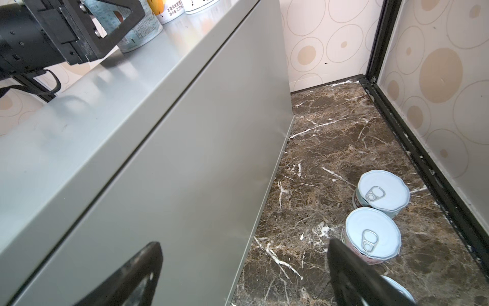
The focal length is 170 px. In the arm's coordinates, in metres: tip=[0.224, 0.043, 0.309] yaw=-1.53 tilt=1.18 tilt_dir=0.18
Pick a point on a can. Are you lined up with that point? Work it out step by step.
Can: at (381, 192)
Going straight down, the gripper lands at: (294, 285)
Error right in the image ≈ 0.180 m
Error up in the image ≈ 0.118 m
Image right, in the arm's axes = (cos(yaw), sin(yaw)) = (cos(-1.53), sin(-1.53)) = (0.041, -0.999)
Image up, in the arm's axes = (-sin(yaw), cos(yaw)) = (0.999, 0.041)
Move = error right · image right + error up · image up = 0.180 · (0.041, -0.999) + 0.118 · (0.999, 0.041) = (0.125, -0.175) m
Goal = tip + move = (0.224, 0.043) + (0.125, -0.175) = (0.349, -0.132) m
Length of the move = √(0.125² + (-0.175)²) = 0.215 m
Lined up (within 0.02 m)? 0.215 ≥ 0.02, so no
